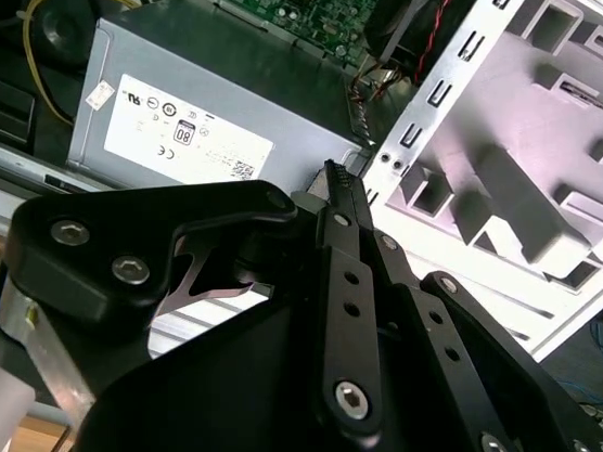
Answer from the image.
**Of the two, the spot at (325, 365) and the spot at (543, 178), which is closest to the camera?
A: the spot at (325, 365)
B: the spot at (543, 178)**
A

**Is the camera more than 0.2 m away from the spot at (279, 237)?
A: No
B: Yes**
A

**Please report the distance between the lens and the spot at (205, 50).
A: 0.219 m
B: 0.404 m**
A

